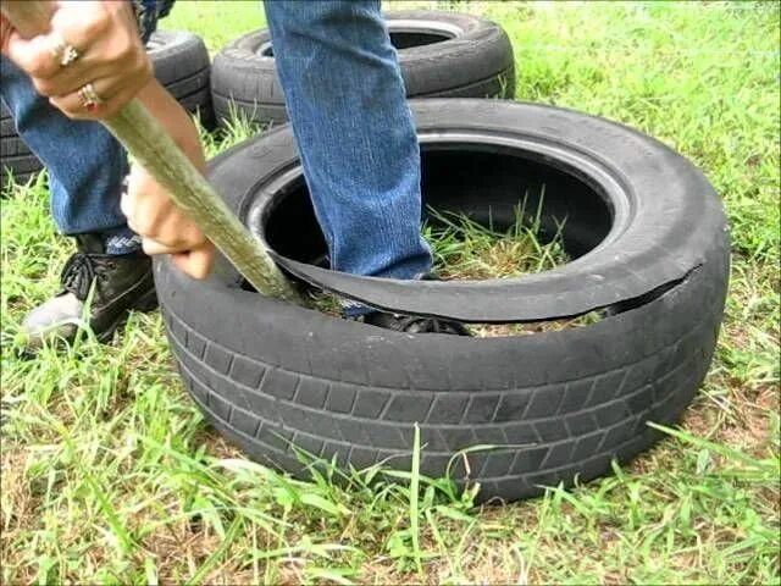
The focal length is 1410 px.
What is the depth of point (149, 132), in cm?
108.6
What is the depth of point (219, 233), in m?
1.224
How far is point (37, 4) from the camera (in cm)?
99.5
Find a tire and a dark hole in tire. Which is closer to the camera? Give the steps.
Tire: pixel (453, 374), depth ≈ 129.6 cm
Dark hole in tire: pixel (477, 202), depth ≈ 177.2 cm
Comparison: 129.6 < 177.2
Closer: tire
